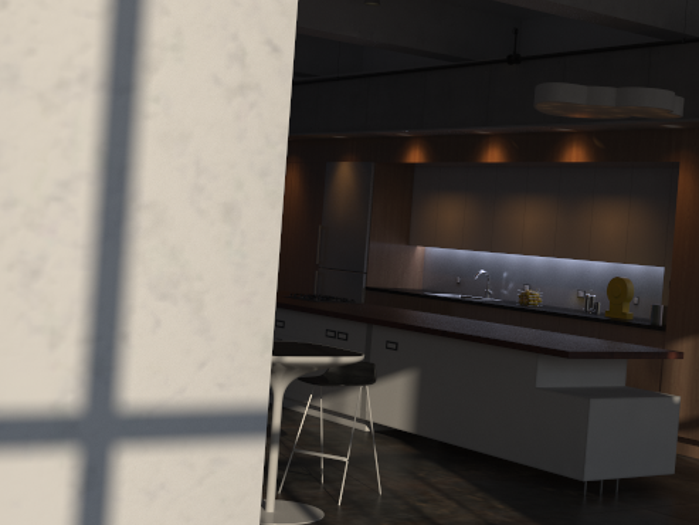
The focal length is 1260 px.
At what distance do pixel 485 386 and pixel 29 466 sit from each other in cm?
794

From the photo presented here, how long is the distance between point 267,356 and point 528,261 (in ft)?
38.6

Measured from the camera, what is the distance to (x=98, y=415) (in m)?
1.33

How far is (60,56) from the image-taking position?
1288 millimetres

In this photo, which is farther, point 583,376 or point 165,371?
point 583,376

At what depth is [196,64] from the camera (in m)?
1.37

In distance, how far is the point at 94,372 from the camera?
1.33 m

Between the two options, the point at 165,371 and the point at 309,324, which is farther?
the point at 309,324

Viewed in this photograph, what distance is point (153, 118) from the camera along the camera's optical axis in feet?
4.42

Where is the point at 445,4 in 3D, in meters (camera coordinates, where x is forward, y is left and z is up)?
(12.43, -0.96, 2.54)

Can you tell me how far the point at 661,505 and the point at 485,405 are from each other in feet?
5.06

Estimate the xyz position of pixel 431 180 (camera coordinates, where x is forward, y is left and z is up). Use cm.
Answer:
(1410, -93, 92)

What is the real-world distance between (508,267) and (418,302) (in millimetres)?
1026

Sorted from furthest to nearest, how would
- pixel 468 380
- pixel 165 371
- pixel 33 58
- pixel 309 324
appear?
pixel 309 324
pixel 468 380
pixel 165 371
pixel 33 58

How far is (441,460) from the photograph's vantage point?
30.4 ft

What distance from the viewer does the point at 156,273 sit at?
1.36m

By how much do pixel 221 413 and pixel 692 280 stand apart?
30.4 feet

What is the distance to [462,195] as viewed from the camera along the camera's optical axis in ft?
44.7

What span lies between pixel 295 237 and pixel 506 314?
13.2 ft

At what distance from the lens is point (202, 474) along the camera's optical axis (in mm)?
1405

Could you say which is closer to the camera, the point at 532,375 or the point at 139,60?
the point at 139,60

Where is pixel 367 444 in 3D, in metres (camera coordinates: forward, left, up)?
(9.76, -0.15, -1.42)

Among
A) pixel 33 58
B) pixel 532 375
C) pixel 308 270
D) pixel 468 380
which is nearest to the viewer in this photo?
pixel 33 58
